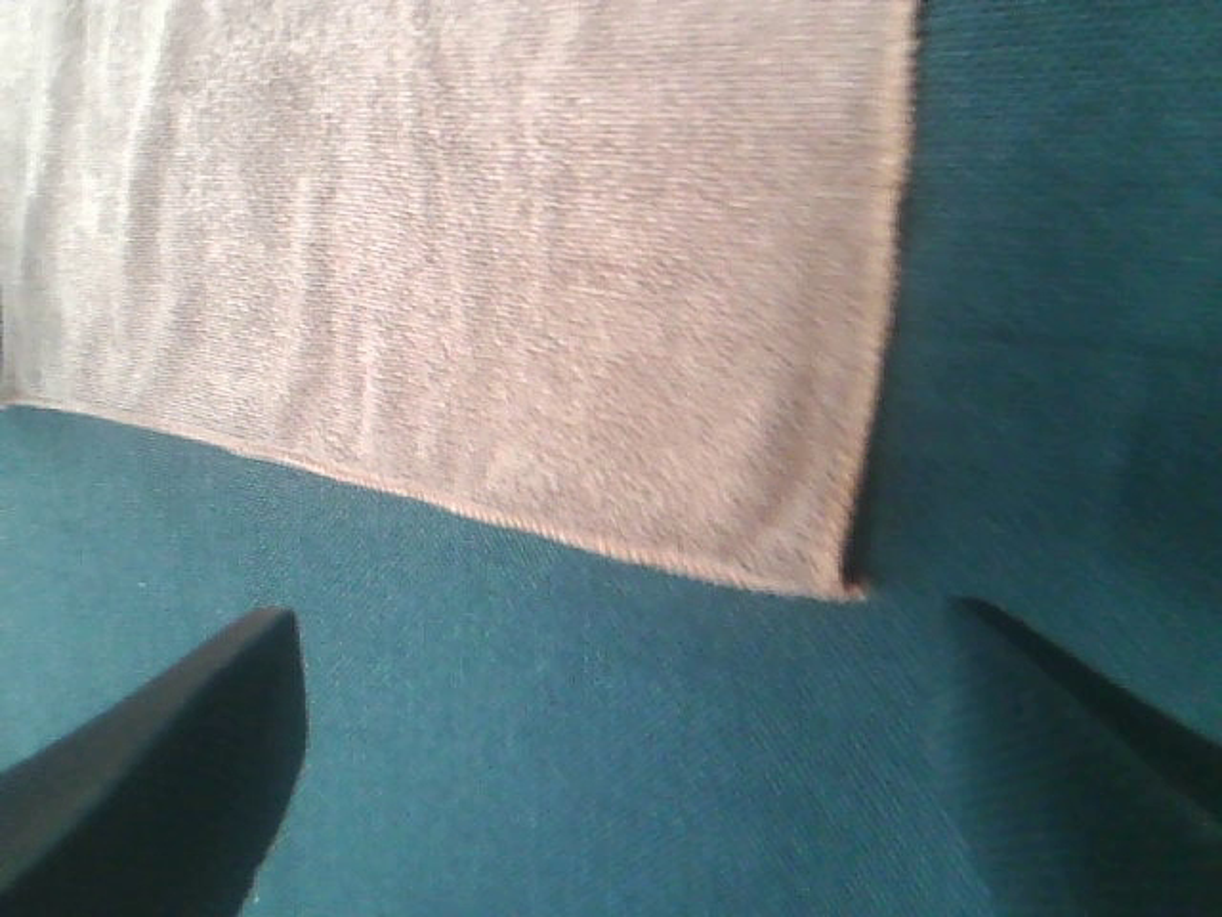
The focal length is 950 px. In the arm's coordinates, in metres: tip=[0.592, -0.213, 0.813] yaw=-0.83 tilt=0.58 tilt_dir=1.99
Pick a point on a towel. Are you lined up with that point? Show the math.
Towel: at (478, 249)
Going straight down, the gripper lands at: (801, 534)
Gap right in the picture ≈ -0.078 m
Gap up in the picture ≈ 0.052 m
Picture right, in the arm's axes = (cos(yaw), sin(yaw)) = (cos(-0.83), sin(-0.83)) = (0.675, -0.738)
Picture up, in the arm's axes = (-sin(yaw), cos(yaw)) = (0.738, 0.675)
Move = gap right × picture right + gap up × picture up = -0.078 × (0.675, -0.738) + 0.052 × (0.738, 0.675) = (-0.014, 0.093) m
Goal = tip + move = (0.592, -0.213) + (-0.014, 0.093) = (0.578, -0.120) m
Distance to move = √((-0.014)² + 0.093²) = 0.094 m
Lined up (within 0.02 m)? 0.094 ≥ 0.02, so no
